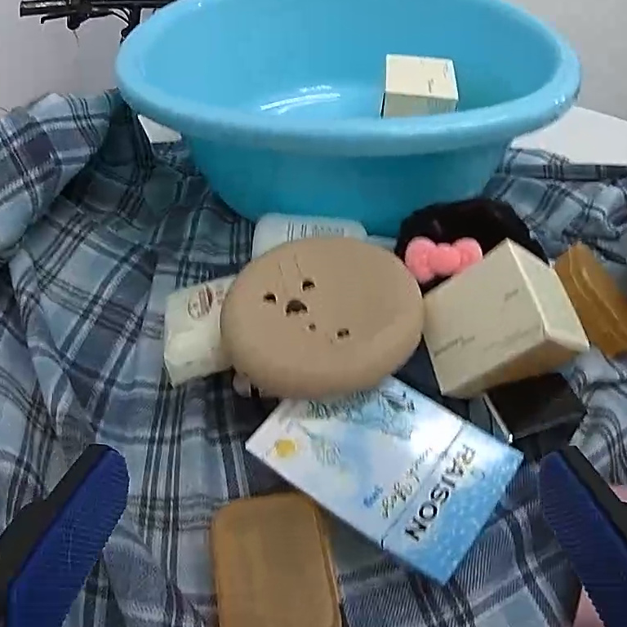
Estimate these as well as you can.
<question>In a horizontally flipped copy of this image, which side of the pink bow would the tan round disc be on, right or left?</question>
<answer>Right</answer>
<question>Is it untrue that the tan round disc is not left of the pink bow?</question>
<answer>Yes</answer>
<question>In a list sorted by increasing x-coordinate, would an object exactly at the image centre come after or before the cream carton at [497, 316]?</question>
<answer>Before</answer>
